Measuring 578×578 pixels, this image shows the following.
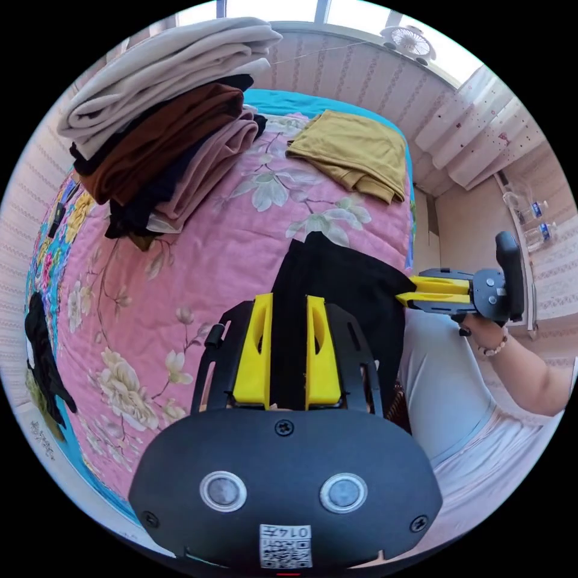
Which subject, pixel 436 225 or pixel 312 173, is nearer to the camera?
pixel 312 173

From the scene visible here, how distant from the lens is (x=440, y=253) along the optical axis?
38.91 inches

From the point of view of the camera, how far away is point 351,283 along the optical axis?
0.24m

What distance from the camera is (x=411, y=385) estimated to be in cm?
24.6

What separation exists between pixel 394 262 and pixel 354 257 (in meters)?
0.08

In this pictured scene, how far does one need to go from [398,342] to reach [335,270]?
0.15m

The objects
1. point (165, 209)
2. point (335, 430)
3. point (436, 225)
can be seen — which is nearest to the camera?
point (335, 430)

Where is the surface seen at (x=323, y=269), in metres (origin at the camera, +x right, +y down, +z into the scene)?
(0.045, -0.037, 0.241)

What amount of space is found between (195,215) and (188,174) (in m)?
0.08

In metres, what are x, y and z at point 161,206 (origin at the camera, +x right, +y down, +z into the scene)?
(-0.201, -0.137, 0.194)

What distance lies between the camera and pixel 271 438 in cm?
4.3

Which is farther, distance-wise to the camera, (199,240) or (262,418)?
(199,240)

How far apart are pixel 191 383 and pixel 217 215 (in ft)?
0.90

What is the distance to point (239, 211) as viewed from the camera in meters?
0.26

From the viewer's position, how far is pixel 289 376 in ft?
0.71

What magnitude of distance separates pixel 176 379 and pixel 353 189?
0.45m

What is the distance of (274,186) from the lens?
268 mm

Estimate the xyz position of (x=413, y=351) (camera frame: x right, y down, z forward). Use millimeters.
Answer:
(230, 106, 262)

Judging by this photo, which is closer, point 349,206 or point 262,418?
point 262,418

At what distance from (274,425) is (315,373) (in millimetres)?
30

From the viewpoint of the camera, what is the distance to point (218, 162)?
0.725 feet

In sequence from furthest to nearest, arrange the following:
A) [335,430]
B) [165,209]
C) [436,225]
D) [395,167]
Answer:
[436,225]
[395,167]
[165,209]
[335,430]

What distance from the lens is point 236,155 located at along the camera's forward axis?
240 mm
